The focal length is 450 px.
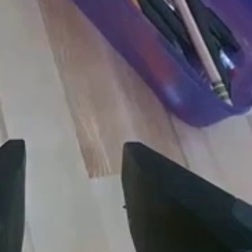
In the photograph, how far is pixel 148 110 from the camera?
0.31m

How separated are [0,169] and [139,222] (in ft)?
0.10

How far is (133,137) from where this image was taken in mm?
292

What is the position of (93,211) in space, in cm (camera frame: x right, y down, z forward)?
(-1.9, 4.6, 25.3)

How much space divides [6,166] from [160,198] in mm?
30

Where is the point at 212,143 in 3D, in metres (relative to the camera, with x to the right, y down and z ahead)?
(0.057, 0.011, 0.333)

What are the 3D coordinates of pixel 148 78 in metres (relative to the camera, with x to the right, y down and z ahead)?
(0.014, -0.032, 0.309)

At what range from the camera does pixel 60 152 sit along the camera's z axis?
254 mm

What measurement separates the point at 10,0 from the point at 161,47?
100 mm

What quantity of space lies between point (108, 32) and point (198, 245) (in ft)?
0.80

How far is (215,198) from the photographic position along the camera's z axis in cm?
8.0

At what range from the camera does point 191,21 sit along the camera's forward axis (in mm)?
342

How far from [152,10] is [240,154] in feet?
0.39

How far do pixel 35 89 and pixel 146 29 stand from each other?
7.9cm

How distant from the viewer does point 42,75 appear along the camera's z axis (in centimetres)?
26.8

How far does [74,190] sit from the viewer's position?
251 millimetres

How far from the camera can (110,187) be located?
0.873ft

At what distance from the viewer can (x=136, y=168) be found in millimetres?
97
